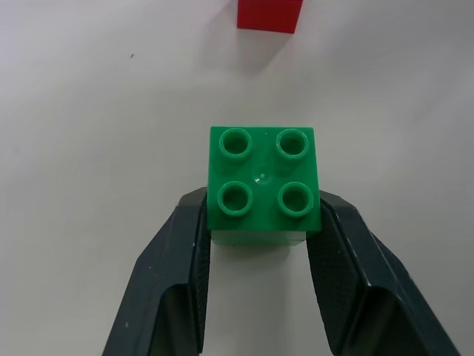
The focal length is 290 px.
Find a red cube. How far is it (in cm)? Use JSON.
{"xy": [267, 15], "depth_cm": 15.8}
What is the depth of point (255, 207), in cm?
8.2
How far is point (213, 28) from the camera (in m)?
0.166
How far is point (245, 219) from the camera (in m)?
0.081
